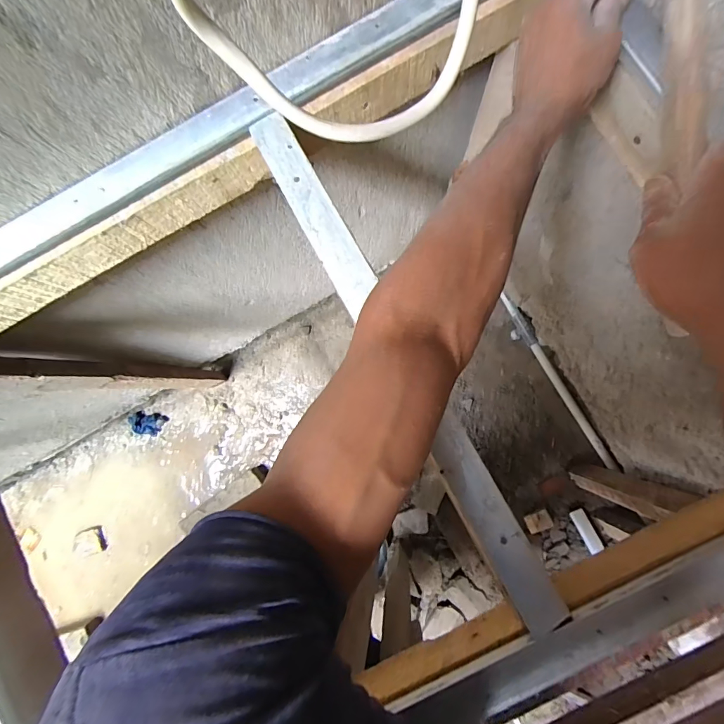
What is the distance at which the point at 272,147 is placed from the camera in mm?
386

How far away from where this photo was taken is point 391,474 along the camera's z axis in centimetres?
22.6

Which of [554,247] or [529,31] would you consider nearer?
[529,31]

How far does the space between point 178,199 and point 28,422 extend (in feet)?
2.627

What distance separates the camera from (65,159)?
37.3 centimetres

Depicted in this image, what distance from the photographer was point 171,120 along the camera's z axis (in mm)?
389

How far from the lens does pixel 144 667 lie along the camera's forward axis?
0.486ft

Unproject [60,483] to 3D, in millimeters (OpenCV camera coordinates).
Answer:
(-1070, 430, 1439)

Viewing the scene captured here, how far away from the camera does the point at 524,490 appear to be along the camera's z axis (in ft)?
3.751

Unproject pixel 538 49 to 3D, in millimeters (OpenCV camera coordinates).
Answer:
(149, -263, 342)

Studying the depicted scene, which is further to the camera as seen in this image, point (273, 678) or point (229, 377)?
point (229, 377)

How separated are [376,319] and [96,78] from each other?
299 millimetres

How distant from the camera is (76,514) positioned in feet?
4.655

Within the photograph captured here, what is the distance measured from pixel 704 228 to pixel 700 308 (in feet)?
0.172

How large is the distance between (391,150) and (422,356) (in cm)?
48.8

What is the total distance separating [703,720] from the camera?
349mm

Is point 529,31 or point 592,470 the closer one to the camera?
point 529,31

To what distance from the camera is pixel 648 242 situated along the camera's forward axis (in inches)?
11.38

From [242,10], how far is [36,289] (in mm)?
351

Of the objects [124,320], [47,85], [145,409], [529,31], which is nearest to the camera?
[47,85]

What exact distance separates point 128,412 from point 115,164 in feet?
3.678

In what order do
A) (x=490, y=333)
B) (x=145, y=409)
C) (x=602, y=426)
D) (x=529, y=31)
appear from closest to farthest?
(x=529, y=31), (x=602, y=426), (x=490, y=333), (x=145, y=409)

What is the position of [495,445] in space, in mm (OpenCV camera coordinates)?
(387, 241, 1173)
